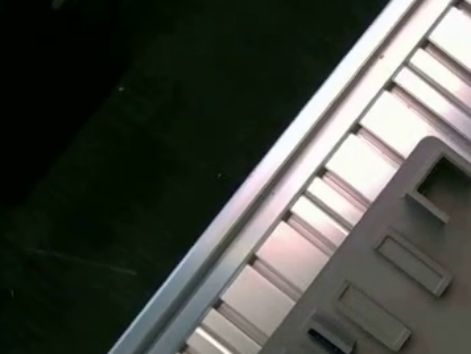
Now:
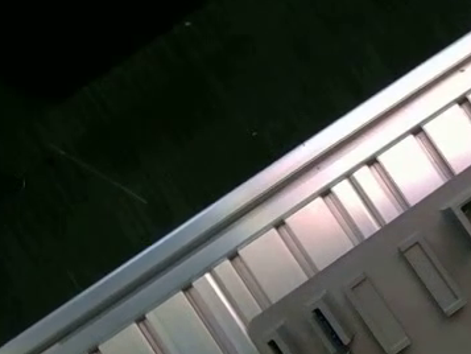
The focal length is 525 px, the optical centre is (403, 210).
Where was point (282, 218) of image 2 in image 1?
[253, 252]
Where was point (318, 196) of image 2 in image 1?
[281, 220]
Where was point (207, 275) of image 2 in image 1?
[198, 330]
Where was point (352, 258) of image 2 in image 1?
[331, 270]
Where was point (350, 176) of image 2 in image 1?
[305, 192]
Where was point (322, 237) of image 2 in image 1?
[297, 258]
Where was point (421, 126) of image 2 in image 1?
[358, 122]
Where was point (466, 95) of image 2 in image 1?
[392, 79]
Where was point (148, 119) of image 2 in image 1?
[112, 193]
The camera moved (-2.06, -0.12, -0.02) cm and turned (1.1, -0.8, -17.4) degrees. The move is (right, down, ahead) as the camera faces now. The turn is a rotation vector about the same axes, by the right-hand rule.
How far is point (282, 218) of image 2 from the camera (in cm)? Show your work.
In image 1: (253, 252)
Lens distortion: small
Without the rotation = (253, 252) rotated by (-1.1, 0.8, 17.4) degrees = (253, 216)
Disparity in x = 253 - 282 = -29 px
Pixels from centre = 253 - 403 = -150 px
Depth = (focal length * move right - pixels from centre * move ahead) / disparity = (525 * (-2.06) - (-150) * (-0.02)) / (-29) = (-1081.5 - 3) / (-29) = -1084.5 / (-29) = 37.4 cm
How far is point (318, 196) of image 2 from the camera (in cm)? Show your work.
In image 1: (281, 220)
Lens distortion: small
Without the rotation = (281, 220) rotated by (-1.1, 0.8, 17.4) degrees = (290, 194)
Disparity in x = 290 - 318 = -28 px
Pixels from centre = 290 - 403 = -113 px
Depth = (focal length * move right - pixels from centre * move ahead) / disparity = (525 * (-2.06) - (-113) * (-0.02)) / (-28) = (-1081.5 - 2.26) / (-28) = -1083.76 / (-28) = 38.7 cm
